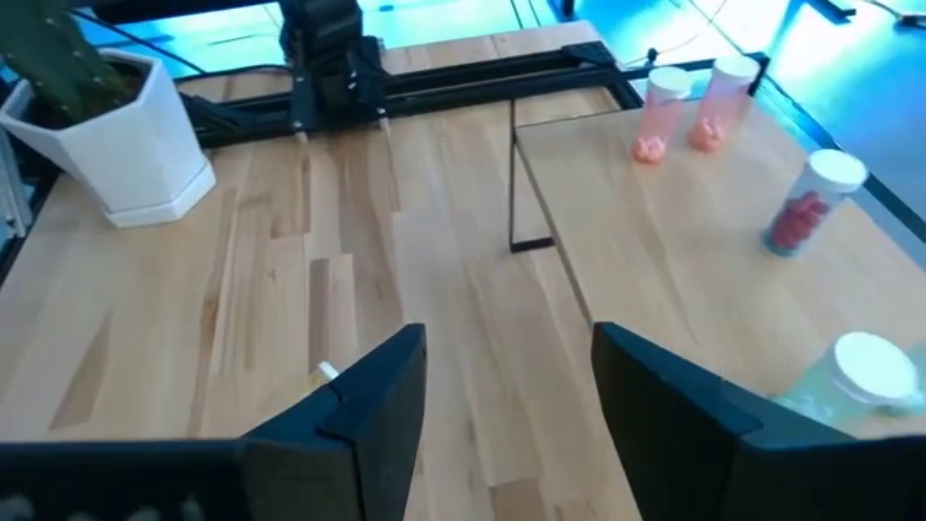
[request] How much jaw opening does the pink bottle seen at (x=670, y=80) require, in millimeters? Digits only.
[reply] 24
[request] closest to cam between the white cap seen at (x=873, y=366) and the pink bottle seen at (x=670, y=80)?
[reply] white cap
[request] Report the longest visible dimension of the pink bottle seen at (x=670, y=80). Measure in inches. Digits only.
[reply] 2.5
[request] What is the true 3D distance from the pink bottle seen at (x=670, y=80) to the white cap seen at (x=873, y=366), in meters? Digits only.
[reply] 0.199
